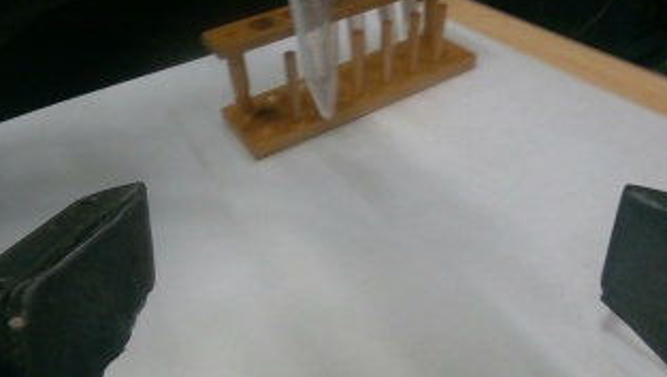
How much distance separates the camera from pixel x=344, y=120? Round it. about 39 centimeters
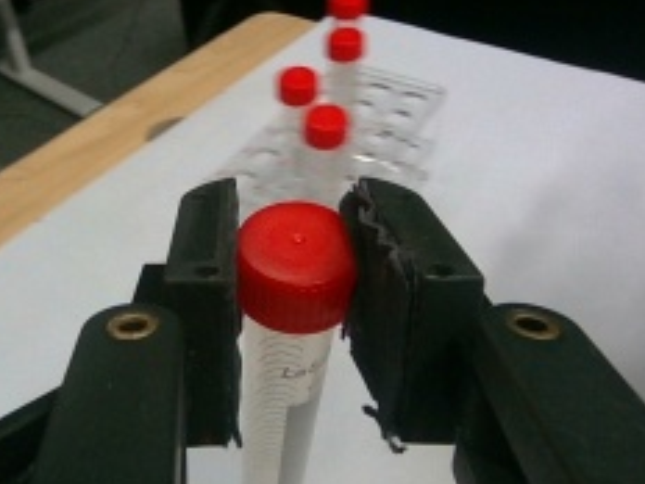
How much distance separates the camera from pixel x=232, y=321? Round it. about 8 centimeters
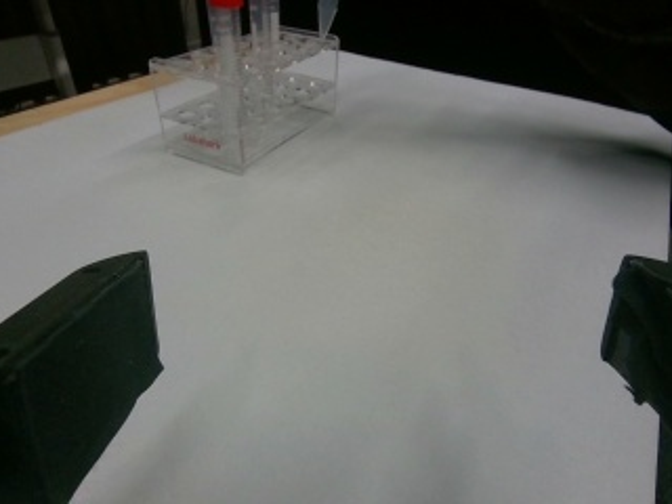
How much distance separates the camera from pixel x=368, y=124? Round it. about 45 centimeters
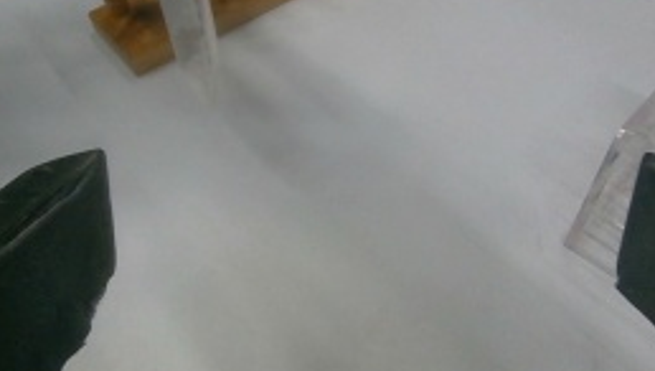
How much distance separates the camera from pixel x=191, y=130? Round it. about 30 centimeters
